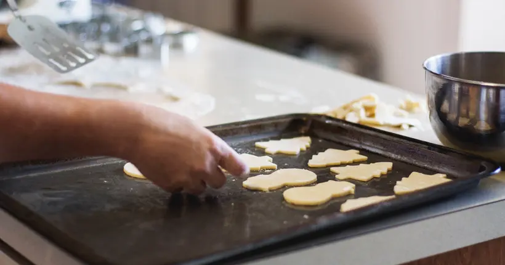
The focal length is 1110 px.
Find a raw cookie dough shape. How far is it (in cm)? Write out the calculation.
Position in the image: (280, 179)
Opposite edges: (242, 184), (316, 175)
Span in pixels = √((316 − 242)² + (184 − 175)²) = 75 px
Real span ≈ 7.6 cm
Depth = focal length × real span / span in pixels = 1110 × 7.6 / 75 = 112.5 cm
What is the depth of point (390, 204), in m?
1.034
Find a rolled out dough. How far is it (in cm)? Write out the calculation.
Position in the image: (318, 193)
Opposite edges: (284, 198), (355, 187)
Span in pixels = √((355 − 284)² + (198 − 187)²) = 72 px
Real span ≈ 7.1 cm
Depth = focal length × real span / span in pixels = 1110 × 7.1 / 72 = 109.5 cm
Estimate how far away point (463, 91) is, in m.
1.168
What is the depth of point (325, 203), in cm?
108.1
